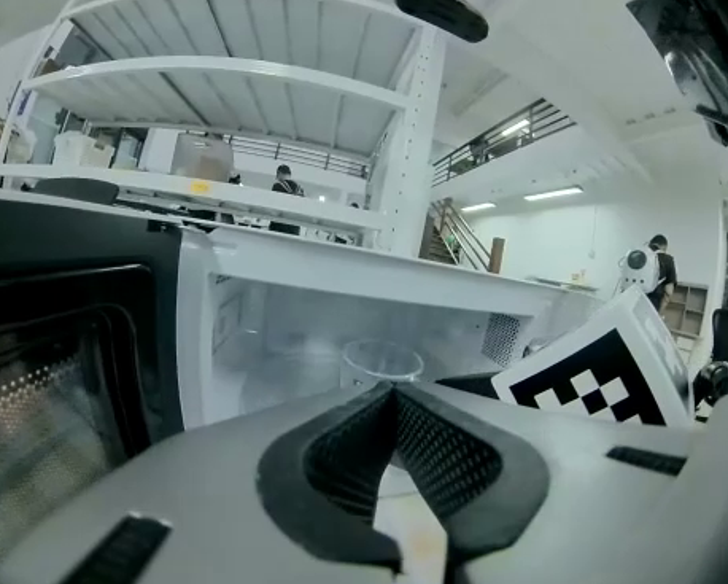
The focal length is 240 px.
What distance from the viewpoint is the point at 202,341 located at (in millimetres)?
150

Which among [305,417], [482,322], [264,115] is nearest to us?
[305,417]

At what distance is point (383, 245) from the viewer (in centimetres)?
70.3

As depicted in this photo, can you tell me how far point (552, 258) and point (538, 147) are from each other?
1860 mm

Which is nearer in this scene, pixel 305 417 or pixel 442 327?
pixel 305 417

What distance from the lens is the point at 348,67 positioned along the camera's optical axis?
934mm

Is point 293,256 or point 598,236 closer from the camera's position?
point 293,256

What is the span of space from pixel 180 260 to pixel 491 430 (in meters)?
0.17

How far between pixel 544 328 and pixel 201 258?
0.30 meters

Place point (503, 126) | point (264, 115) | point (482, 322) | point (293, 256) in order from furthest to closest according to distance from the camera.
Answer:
point (503, 126)
point (264, 115)
point (482, 322)
point (293, 256)

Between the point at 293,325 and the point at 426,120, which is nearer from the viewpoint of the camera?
the point at 293,325

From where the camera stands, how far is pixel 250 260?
14.4cm

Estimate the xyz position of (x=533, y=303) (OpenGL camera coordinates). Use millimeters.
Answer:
(156, -13, -191)

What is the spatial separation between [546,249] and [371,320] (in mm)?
4357

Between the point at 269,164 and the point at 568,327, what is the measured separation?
5.72m

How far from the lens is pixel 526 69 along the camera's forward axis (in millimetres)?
1142

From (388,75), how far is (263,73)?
2.388 feet

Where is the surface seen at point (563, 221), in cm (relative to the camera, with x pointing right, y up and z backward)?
(330.0, 111.5, -308.2)

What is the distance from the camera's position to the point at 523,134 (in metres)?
2.96

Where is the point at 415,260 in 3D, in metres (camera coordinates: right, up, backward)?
(0.035, 0.022, -0.160)

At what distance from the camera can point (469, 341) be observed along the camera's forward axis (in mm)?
293

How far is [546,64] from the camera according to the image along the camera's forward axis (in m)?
1.12

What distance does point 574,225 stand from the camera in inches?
114.28
